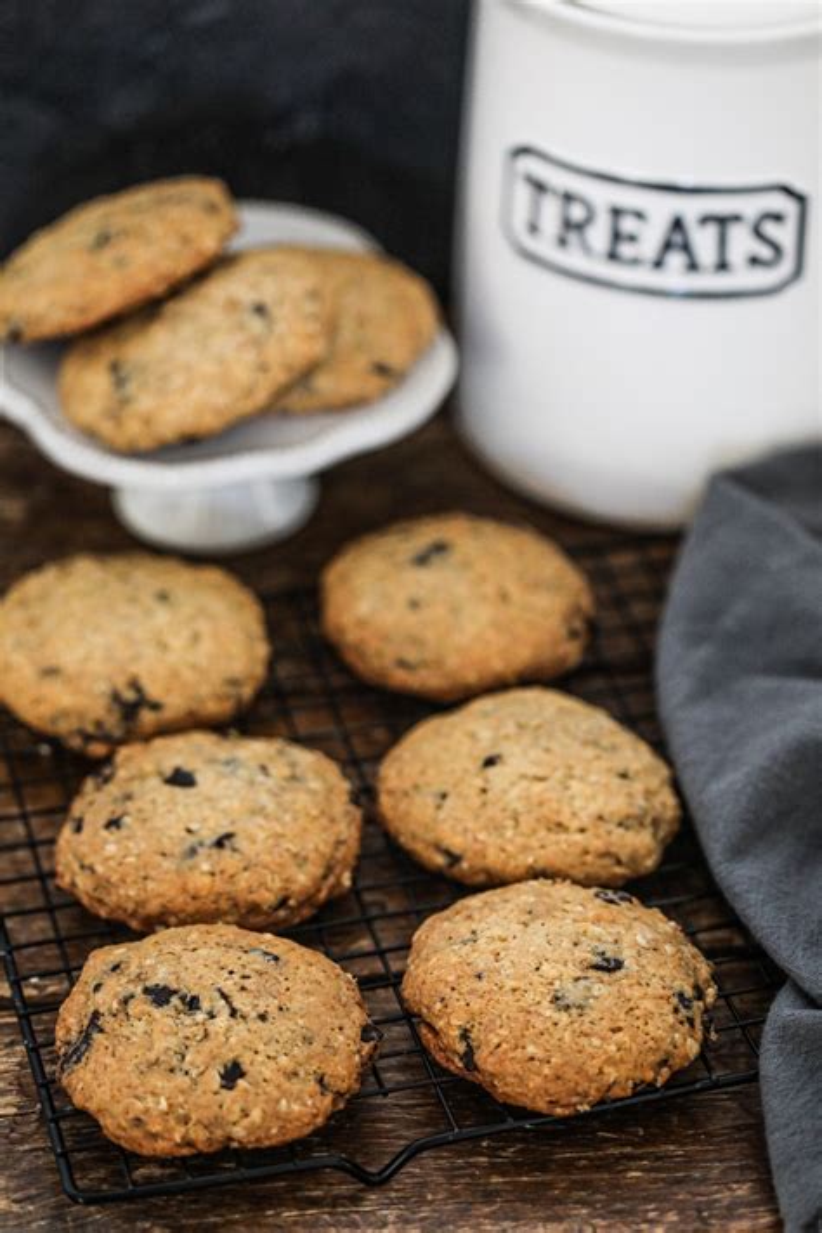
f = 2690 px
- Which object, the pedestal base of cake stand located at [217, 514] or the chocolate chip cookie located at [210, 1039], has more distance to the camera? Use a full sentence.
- For the pedestal base of cake stand located at [217, 514] versus the chocolate chip cookie located at [210, 1039], the deeper object is the pedestal base of cake stand.
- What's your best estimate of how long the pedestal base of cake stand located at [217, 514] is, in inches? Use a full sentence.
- A ruler laid along the pedestal base of cake stand located at [217, 514] would read about 2.5 in.
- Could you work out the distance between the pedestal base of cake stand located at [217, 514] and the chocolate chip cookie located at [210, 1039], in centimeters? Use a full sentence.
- From the pedestal base of cake stand located at [217, 514] to the chocolate chip cookie located at [210, 1039] it is 24.9 cm.
